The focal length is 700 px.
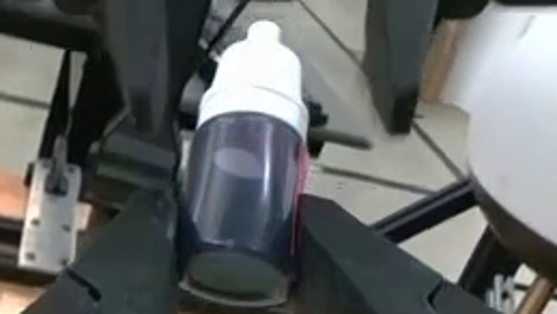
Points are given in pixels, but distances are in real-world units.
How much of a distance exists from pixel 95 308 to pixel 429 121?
13.620ft

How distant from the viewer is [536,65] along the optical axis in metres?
0.478

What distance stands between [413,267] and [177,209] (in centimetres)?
3.5

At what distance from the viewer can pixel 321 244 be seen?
0.090 metres

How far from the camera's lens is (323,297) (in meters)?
0.090

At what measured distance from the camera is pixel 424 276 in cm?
8.0

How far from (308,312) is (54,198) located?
0.646m

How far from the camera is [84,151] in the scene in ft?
2.757

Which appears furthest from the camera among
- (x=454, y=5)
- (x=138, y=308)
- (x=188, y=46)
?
(x=188, y=46)

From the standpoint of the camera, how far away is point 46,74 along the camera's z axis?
9.930 ft

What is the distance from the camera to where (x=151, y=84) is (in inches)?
4.45

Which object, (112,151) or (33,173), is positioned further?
(33,173)

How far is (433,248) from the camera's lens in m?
2.689

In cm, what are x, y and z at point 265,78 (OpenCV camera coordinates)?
(-0.2, -1.3, 11.1)

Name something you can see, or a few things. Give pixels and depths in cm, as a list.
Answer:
- small bottle (246, 162): 9.9 cm

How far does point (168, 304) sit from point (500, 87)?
17.55 inches

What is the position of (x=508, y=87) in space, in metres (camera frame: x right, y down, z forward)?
(0.150, -0.048, 0.489)

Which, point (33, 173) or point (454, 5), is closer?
point (454, 5)
